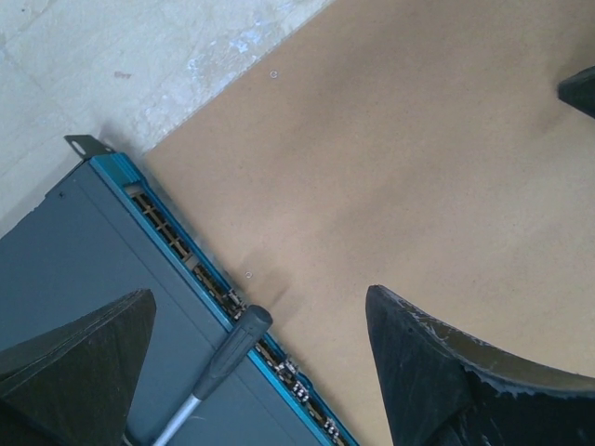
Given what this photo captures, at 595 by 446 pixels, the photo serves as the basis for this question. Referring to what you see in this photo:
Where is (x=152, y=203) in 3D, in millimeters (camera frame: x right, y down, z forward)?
(-105, -14, 286)

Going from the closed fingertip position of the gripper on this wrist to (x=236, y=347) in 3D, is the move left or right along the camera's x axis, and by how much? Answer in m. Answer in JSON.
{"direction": "left", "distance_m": 0.026}

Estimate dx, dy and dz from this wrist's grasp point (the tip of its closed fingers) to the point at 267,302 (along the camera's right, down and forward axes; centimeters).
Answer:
(-1.0, 3.5, 16.1)

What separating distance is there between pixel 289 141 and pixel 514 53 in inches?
5.97

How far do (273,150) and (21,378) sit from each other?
230 millimetres

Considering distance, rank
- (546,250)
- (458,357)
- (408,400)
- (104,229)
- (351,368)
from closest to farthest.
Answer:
(458,357) < (408,400) < (104,229) < (546,250) < (351,368)

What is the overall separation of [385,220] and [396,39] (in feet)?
0.390

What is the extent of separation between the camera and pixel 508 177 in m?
0.272

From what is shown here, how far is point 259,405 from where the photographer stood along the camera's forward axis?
283 mm

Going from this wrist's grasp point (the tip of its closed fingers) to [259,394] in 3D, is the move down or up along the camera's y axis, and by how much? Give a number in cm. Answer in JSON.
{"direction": "down", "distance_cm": 9.5}

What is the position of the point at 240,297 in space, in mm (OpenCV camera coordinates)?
(-44, 57, 303)

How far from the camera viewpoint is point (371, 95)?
26.7cm

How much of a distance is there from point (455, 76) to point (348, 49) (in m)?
0.071

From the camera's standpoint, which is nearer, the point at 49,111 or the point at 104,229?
the point at 104,229

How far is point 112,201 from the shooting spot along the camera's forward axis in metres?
0.254

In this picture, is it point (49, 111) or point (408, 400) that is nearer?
point (408, 400)

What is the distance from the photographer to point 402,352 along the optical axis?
0.355ft

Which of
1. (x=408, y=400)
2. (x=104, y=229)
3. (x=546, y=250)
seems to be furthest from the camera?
(x=546, y=250)

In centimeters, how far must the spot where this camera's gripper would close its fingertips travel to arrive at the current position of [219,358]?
13.8

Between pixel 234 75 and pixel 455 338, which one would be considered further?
pixel 234 75

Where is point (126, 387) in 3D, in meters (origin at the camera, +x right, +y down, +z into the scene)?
(-0.051, 0.049, 0.116)

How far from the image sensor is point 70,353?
3.28 inches

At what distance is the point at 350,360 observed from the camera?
1.031ft

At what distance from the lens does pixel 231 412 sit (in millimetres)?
286

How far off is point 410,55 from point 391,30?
0.065ft

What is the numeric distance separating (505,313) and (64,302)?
31.7 centimetres

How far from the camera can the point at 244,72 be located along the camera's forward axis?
27.0 centimetres
